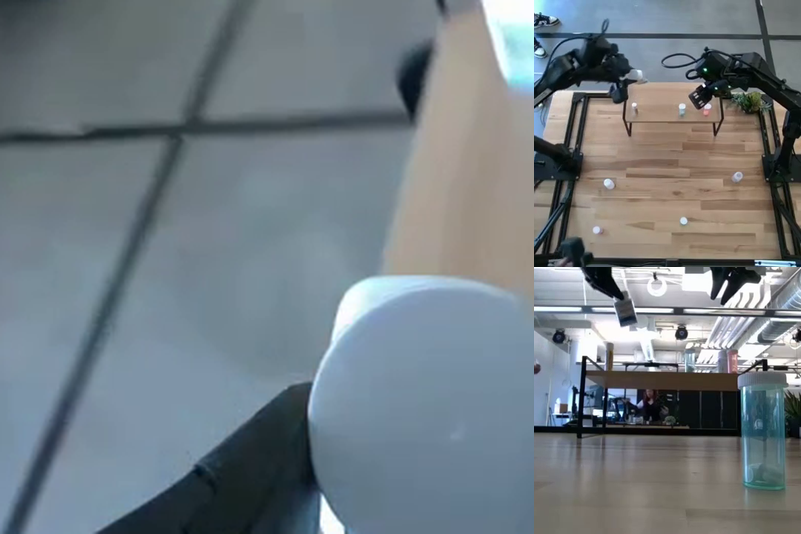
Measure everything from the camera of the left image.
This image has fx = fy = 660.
Note to self: check how much farther the spot at pixel (x=4, y=233) is from the camera than the spot at pixel (x=231, y=292). (in metres) Answer in JSON.
=> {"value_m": 0.58}
What's the depth of the white bottle located at (x=447, y=423) in this frame (metres)? Answer in JSON.
=> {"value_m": 0.08}
How far is the spot at pixel (x=284, y=186) from where the picture was taken (metres)? Answer in JSON.
=> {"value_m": 1.78}
Can you measure the spot at pixel (x=231, y=292) to the white bottle located at (x=447, y=423) (metres)? Answer in JSON.
=> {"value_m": 1.62}
If you measured from the camera, would the spot at pixel (x=221, y=451) or the spot at pixel (x=367, y=231) be closer? Answer in JSON.
=> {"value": "spot at pixel (x=221, y=451)"}
How far is the spot at pixel (x=53, y=286) from where the picture was taken (metres)? Answer in JSON.
=> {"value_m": 2.04}
